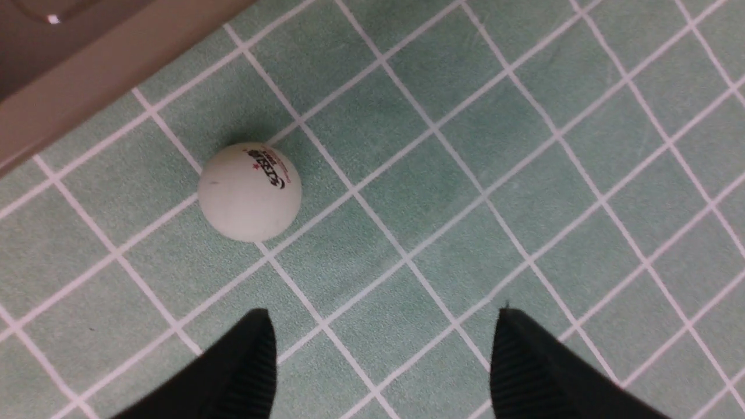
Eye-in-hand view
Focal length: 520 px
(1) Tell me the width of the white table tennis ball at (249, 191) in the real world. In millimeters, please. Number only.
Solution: 39
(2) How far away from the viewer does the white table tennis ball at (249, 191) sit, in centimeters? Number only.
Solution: 19.2
